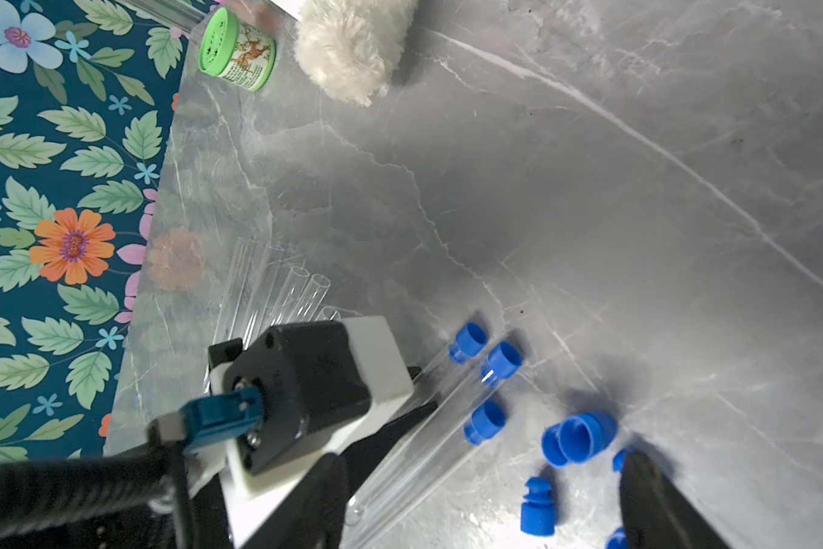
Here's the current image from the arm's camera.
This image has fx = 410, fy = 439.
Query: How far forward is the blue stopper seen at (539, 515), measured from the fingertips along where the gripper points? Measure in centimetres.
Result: 5.0 centimetres from the fingertips.
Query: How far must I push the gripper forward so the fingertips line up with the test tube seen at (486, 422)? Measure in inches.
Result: Still 3.3 inches.
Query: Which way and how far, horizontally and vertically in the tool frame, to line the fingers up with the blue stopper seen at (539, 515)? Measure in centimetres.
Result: It's 2.9 centimetres right and 9.6 centimetres down in the gripper's frame.
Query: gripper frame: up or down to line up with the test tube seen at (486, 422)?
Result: For pointing at the test tube seen at (486, 422), the required vertical shift in the gripper's own frame is down.
